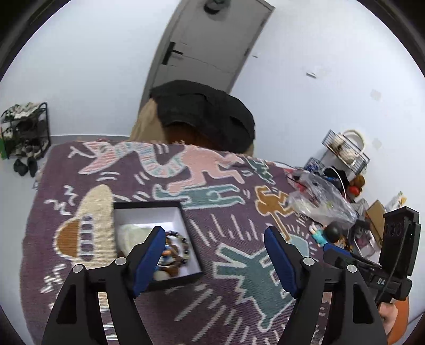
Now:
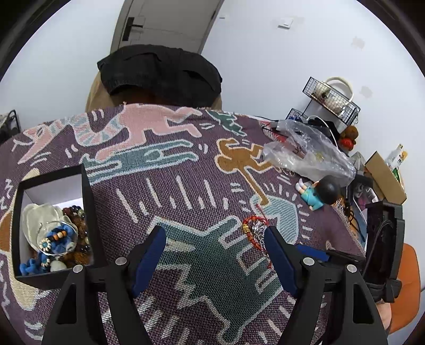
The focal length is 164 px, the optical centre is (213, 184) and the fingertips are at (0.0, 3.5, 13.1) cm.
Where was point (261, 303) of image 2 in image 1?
[284, 304]
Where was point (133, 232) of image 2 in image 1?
[207, 252]
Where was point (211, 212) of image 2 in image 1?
[255, 243]
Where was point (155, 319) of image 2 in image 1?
[221, 311]
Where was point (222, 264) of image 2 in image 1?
[262, 277]
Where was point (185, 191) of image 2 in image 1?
[238, 227]
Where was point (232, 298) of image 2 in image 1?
[267, 299]
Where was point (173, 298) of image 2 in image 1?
[233, 297]
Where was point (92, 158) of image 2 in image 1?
[164, 189]
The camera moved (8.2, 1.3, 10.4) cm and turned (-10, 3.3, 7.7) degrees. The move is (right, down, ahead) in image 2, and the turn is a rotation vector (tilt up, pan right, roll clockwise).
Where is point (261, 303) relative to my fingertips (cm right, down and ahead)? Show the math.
Match in image 1: (284, 304)
Lens distortion: too large to triangulate
Depth by eye ≈ 16.0 cm
Right of the camera ≈ 6.0 cm
Down from the camera ≈ 15.0 cm
Offset = (right, down, depth) - fingertips = (6.0, 15.0, 16.0) - (0.0, 3.5, 13.1) = (6.0, 11.5, 2.9) cm
Between the fingers? no
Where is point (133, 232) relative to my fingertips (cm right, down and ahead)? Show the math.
Match in image 1: (207, 252)
Lens distortion: too large to triangulate
Depth by eye ≈ 17.4 cm
Right of the camera ≈ -9.6 cm
Down from the camera ≈ 5.7 cm
Offset = (right, down, depth) - fingertips = (-9.6, 5.7, 17.4) - (0.0, 3.5, 13.1) = (-9.6, 2.2, 4.3) cm
Between the fingers? no
